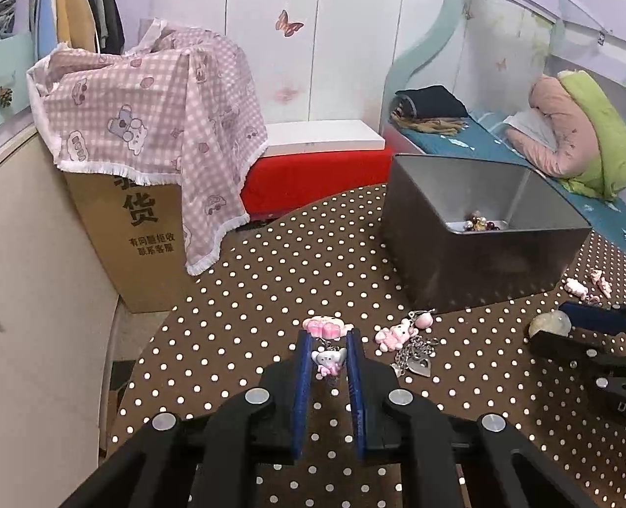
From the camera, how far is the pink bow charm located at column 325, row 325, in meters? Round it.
About 0.13 m from the camera.

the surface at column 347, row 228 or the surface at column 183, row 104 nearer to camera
The surface at column 347, row 228, by the look of it.

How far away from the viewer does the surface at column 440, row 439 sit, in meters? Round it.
About 0.05 m.

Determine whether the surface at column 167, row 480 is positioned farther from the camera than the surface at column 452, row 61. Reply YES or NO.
NO

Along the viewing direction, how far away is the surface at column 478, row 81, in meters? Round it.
I'd estimate 1.37 m.

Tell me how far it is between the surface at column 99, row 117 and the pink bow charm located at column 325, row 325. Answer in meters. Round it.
roughly 0.76 m

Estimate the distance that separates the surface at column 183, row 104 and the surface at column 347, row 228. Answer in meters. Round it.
Approximately 0.55 m.

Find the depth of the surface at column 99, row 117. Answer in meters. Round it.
Its depth is about 0.55 m.

